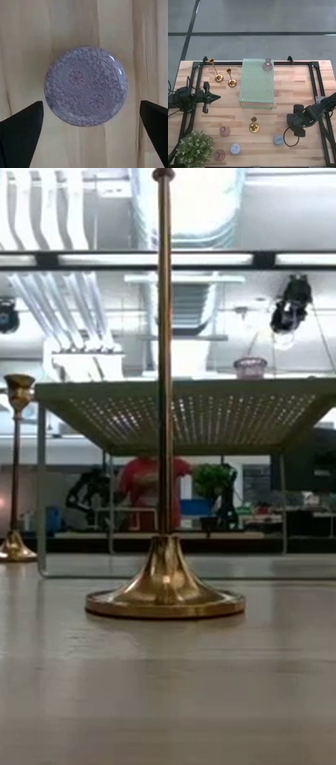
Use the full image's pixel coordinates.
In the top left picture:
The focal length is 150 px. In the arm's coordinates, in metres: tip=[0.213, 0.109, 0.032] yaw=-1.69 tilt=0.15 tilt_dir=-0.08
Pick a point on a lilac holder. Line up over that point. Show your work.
Lilac holder: pixel (85, 86)
Going straight down, the gripper lands at: (96, 108)
Gap right in the image ≈ -0.008 m
Gap up in the image ≈ 0.016 m
Image right, in the arm's axes = (cos(yaw), sin(yaw)) = (cos(-1.69), sin(-1.69)) = (-0.119, -0.993)
Image up, in the arm's axes = (-sin(yaw), cos(yaw)) = (0.993, -0.119)
Move = gap right × image right + gap up × image up = -0.008 × (-0.119, -0.993) + 0.016 × (0.993, -0.119) = (0.017, 0.006) m
New position = tip + move = (0.213, 0.109) + (0.017, 0.006) = (0.230, 0.115) m
Length of the move = √(0.017² + 0.006²) = 0.018 m
Lined up before the move (within 0.02 m)? 0.018 < 0.02, so yes
